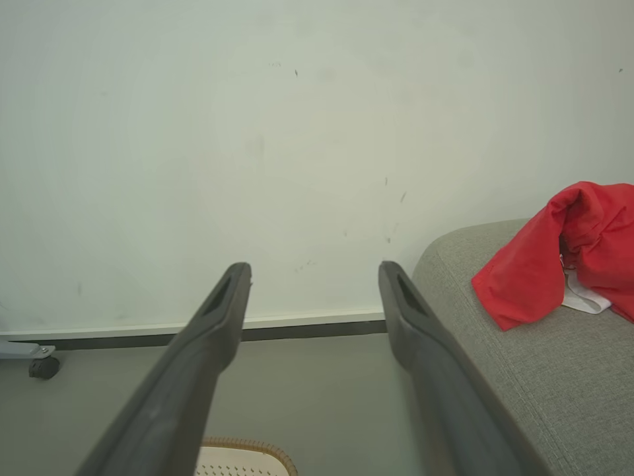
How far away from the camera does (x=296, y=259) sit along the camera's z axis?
708mm

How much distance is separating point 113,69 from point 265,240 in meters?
0.412

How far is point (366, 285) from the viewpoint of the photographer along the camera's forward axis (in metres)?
0.721

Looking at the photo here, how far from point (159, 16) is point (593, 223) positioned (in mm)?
678

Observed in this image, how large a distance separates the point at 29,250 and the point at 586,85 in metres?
1.202

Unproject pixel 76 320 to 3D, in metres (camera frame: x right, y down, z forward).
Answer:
(-0.633, 0.215, 0.816)

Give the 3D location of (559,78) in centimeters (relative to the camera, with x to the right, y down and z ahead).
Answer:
(41.5, -27.5, 53.3)

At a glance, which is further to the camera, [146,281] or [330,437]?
[146,281]

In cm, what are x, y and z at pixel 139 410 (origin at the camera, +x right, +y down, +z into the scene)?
(-3.4, 3.3, 5.8)

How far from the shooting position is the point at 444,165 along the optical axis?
0.609 metres

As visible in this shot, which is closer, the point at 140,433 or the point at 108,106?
the point at 140,433

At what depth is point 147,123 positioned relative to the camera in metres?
0.616

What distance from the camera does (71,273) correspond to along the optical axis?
759 millimetres

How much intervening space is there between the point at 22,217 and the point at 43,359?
349 millimetres

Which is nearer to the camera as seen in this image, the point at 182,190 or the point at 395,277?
the point at 395,277

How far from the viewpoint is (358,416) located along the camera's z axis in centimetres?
58.6

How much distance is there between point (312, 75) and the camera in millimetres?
565

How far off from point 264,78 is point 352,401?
63.3cm

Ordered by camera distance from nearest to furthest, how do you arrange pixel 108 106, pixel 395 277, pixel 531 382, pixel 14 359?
pixel 395 277, pixel 531 382, pixel 108 106, pixel 14 359

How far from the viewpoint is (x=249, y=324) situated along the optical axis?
0.771m

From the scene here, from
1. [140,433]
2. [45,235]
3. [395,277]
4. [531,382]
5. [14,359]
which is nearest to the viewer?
[140,433]

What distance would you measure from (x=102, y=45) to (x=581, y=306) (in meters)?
0.801

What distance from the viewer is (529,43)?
0.517m
